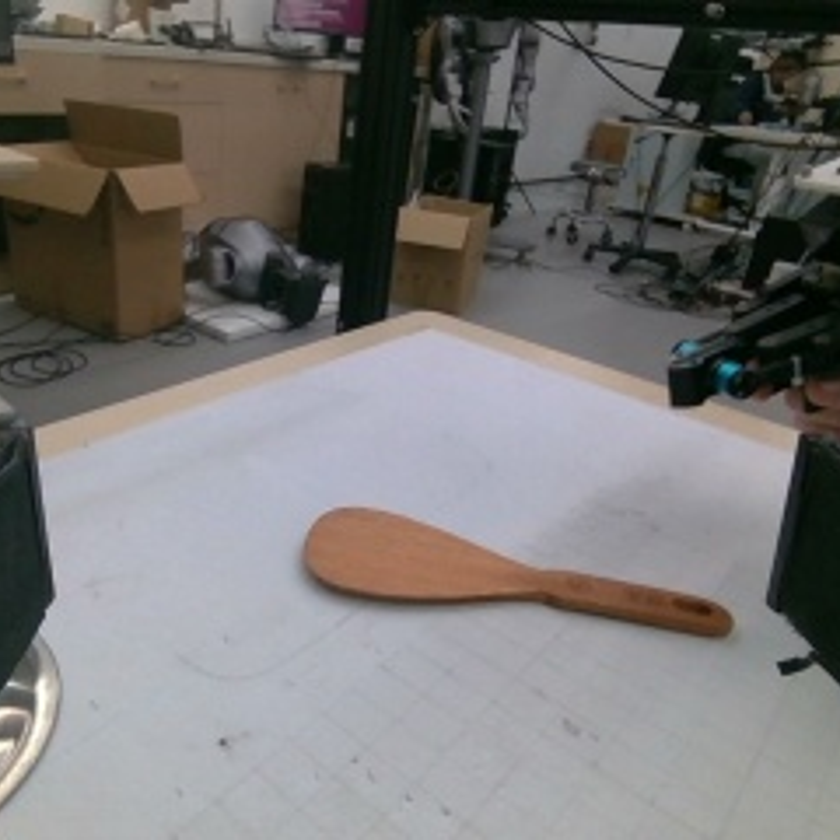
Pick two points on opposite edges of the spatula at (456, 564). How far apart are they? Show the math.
Physical size ≈ 21.4 cm
Endpoints: (305, 543), (704, 600)
Size in the image = √((704 - 305)² + (600 - 543)²) = 403 px
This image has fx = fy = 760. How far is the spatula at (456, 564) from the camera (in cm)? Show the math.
Depth = focal length × physical size / size in the image = 760 × 21.4 / 403 = 40.4 cm
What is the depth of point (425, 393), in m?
0.640
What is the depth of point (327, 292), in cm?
274.3
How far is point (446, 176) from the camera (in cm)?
380.4
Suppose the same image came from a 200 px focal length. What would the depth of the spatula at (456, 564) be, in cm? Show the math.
Depth = focal length × physical size / size in the image = 200 × 21.4 / 403 = 10.6 cm
